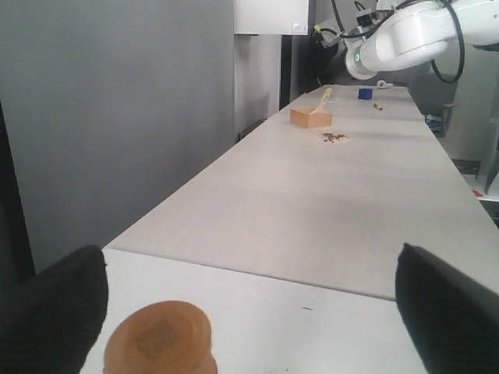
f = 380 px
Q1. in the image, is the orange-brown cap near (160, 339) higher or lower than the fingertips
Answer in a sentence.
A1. The orange-brown cap near (160, 339) is lower in the image.

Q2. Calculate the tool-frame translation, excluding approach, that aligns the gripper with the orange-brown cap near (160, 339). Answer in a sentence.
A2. To line the gripper up with the orange-brown cap near (160, 339) in its own frame, it should move 3.4 cm left and 3.6 cm down.

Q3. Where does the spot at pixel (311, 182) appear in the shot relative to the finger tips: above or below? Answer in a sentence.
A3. In the shot, the spot at pixel (311, 182) is above the finger tips.

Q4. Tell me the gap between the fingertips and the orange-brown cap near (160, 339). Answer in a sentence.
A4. Distance from the claw tips to the orange-brown cap near (160, 339) is estimated at 5.1 cm.

